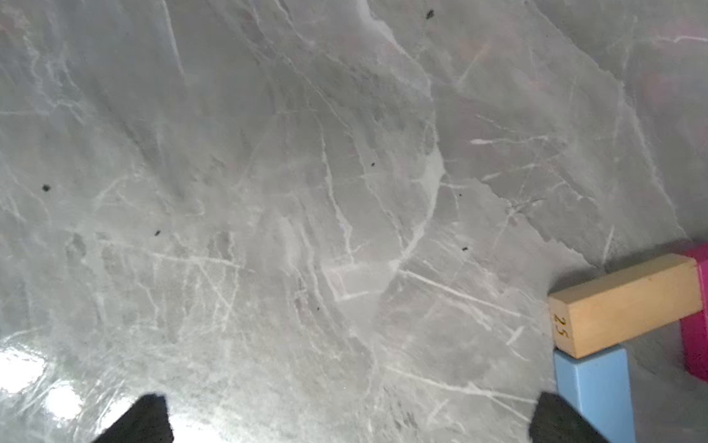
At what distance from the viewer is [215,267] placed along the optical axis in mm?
171

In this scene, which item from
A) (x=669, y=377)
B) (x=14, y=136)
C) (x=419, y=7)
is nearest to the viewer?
(x=14, y=136)

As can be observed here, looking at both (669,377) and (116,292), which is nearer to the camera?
(116,292)

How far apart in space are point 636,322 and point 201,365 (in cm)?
19.5

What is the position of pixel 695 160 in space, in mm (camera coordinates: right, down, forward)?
(181, -31, 220)

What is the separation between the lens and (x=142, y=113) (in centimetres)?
15.8

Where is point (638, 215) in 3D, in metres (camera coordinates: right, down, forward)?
(0.145, -0.004, 0.215)

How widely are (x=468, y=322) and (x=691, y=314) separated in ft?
0.373

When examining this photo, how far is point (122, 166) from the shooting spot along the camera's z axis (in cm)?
15.9

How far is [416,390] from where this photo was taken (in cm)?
19.7

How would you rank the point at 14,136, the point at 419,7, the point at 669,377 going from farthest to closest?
the point at 669,377 > the point at 419,7 > the point at 14,136

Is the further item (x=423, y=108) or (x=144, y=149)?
(x=423, y=108)

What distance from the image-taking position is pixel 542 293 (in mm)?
207

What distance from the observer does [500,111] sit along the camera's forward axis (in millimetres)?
191

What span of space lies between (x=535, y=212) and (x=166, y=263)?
163 mm

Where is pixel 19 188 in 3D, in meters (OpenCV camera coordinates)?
(-0.118, -0.012, 0.152)

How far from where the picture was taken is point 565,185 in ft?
0.668

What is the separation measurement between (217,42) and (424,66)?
86 mm

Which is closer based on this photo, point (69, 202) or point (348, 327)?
point (69, 202)

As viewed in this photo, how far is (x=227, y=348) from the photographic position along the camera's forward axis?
176 millimetres

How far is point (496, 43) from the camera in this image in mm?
187

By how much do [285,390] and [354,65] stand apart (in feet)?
0.423

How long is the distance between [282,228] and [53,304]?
85 mm
